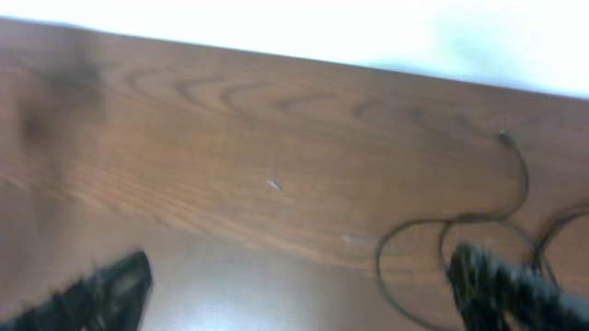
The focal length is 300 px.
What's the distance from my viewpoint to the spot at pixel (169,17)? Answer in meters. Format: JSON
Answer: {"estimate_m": 0.542}
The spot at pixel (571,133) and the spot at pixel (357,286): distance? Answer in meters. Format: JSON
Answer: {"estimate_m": 0.419}
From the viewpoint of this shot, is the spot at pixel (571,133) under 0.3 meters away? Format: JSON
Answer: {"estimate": false}
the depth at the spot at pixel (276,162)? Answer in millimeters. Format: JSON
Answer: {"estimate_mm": 504}
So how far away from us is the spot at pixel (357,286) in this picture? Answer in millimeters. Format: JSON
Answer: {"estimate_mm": 434}
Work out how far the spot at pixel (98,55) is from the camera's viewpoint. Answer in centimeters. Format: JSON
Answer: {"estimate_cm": 61.0}
